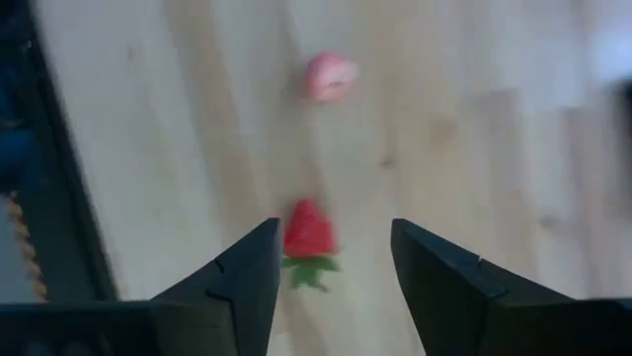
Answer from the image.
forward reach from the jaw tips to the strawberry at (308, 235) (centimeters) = 7.9
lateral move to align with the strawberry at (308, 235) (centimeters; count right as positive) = -1.4
